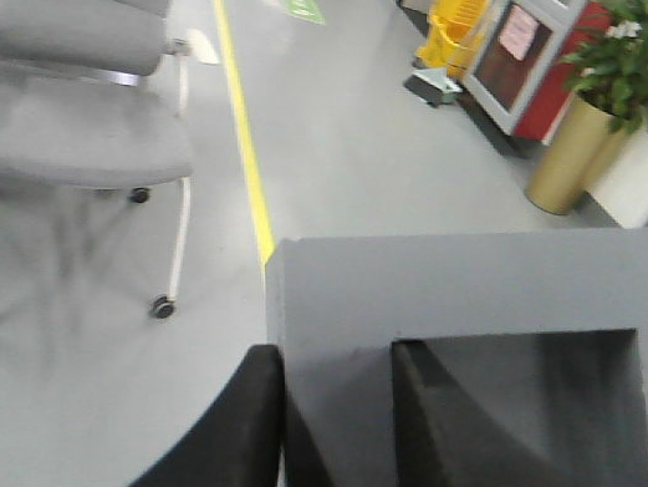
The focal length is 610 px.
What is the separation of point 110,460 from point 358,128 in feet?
6.849

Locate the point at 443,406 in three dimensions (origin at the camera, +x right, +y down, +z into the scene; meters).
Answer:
(0.018, 0.024, 0.092)

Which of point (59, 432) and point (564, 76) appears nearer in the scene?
point (59, 432)

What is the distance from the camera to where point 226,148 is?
96.51 inches

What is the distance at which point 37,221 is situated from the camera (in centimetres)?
178.7

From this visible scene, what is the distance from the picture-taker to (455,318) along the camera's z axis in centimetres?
11.8

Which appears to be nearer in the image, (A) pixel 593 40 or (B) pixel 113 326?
(B) pixel 113 326

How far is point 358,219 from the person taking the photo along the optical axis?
7.707ft

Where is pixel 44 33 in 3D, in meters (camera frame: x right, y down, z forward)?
(-0.683, -0.514, 1.508)

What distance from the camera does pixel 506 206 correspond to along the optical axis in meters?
2.881

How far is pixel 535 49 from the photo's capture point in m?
3.172

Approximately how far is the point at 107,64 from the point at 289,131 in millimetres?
1201

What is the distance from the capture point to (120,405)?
1.408 meters

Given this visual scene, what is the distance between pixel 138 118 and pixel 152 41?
0.225 meters

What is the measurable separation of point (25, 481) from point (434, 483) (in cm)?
134.5

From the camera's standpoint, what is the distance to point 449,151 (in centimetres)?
316.2

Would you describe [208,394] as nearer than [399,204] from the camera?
Yes

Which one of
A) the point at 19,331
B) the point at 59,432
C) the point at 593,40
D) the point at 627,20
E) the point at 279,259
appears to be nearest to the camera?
the point at 279,259

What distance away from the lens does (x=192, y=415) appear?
1448mm

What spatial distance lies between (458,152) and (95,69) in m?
2.005

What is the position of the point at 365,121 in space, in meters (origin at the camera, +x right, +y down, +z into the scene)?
(0.210, -0.623, 3.119)

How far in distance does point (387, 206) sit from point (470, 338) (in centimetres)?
240.0

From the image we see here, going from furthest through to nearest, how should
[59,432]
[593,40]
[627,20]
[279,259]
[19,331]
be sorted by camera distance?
[593,40]
[627,20]
[19,331]
[59,432]
[279,259]
